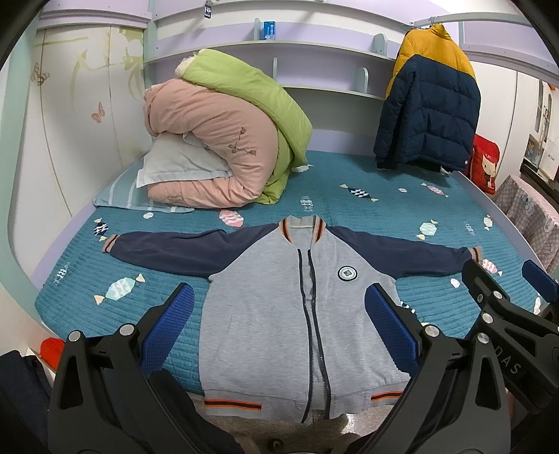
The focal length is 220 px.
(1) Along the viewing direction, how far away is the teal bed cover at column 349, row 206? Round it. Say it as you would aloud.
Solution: thirty-one inches
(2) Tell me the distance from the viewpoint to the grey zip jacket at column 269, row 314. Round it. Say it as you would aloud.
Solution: seventeen inches
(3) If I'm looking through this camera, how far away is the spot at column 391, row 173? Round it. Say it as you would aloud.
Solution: forty-two inches
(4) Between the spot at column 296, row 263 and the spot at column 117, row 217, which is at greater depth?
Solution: the spot at column 117, row 217
